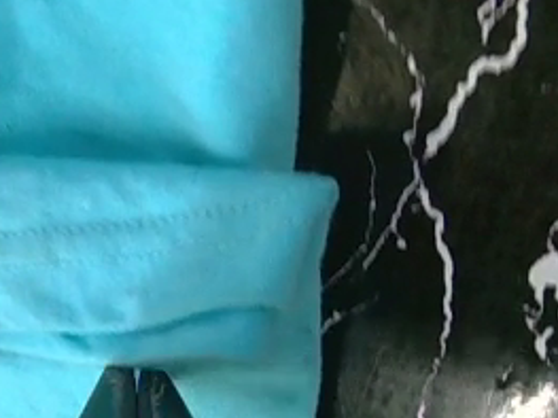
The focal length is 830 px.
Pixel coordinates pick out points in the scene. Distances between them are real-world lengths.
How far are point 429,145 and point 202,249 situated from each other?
0.139 feet

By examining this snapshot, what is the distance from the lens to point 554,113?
5.49 inches

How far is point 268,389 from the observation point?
0.495 feet

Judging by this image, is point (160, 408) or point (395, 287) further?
point (395, 287)

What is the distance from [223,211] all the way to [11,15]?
0.06 metres

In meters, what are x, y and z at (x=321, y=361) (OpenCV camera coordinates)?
(0.008, 0.030, 0.165)

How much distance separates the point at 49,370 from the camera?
0.17 meters

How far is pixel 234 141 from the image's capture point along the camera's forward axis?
5.60 inches

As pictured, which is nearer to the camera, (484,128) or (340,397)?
(484,128)

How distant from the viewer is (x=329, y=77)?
15.0 centimetres

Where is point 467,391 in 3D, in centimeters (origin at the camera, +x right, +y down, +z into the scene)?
(3.4, 3.4, 15.6)

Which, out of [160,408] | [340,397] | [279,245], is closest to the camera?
[160,408]

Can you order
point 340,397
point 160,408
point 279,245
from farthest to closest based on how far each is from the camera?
point 340,397 > point 279,245 > point 160,408

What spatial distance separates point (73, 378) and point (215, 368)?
0.04m

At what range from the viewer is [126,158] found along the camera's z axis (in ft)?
0.49

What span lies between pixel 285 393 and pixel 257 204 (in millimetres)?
38

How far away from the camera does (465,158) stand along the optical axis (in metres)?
0.15

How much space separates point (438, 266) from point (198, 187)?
46 mm

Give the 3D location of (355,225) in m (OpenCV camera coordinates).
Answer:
(0.013, 0.003, 0.155)

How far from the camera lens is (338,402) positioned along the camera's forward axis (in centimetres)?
16.6

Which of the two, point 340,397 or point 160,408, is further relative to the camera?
point 340,397

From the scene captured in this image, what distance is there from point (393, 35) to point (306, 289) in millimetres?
44

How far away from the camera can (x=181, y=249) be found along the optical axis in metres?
0.14
